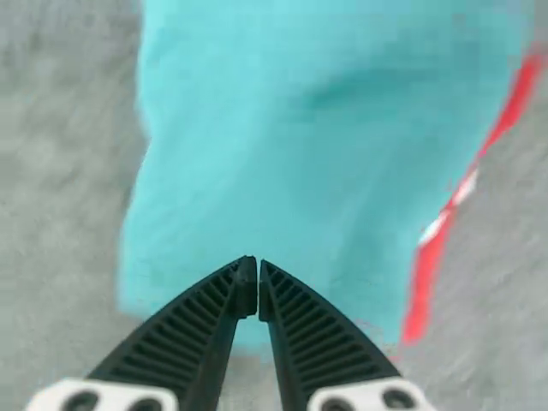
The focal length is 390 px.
How far from pixel (x=157, y=111) is pixel (x=151, y=132) (centimetres)? Answer: 1.2
Let me know the depth of pixel (x=17, y=170). Report lengths in centimetres. Answer: 21.2
Calculate the distance from pixel (x=155, y=67) to pixel (x=20, y=238). Report lengths in centimetres. Answer: 12.5
From where this photo was taken, how far away is pixel (x=530, y=220) (centimetres)? Answer: 24.7
